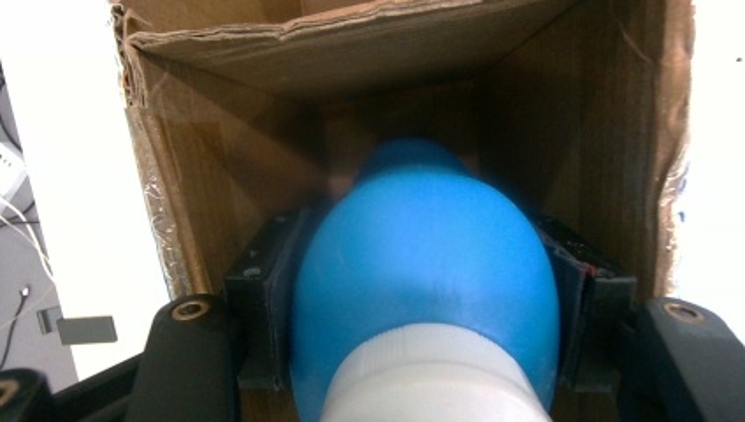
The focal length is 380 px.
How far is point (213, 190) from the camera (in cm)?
10.1
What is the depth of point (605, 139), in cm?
9.2
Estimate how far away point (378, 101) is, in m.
0.223
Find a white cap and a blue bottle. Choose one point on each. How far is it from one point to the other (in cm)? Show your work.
White cap: pixel (427, 373), depth ≈ 5.2 cm
Blue bottle: pixel (426, 255), depth ≈ 6.7 cm
Difference in the image plane ≈ 1.4 cm
Depth difference = 6.7 - 5.2 = 1.5 cm
Total distance = √(difference in the image plane² + depth difference²) = √(1.4² + 1.5²) = 2.1 cm
